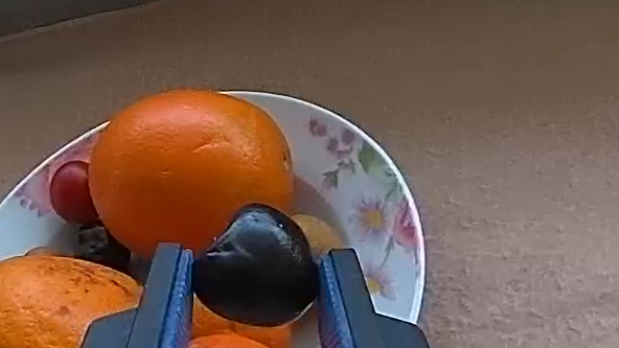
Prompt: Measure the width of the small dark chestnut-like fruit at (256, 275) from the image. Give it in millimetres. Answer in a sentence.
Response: I'd put it at 22 millimeters.

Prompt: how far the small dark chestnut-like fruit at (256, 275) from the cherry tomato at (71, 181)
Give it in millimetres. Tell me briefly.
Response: Around 154 millimeters.

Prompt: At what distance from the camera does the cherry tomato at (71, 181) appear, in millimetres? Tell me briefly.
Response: Depth: 253 millimeters.

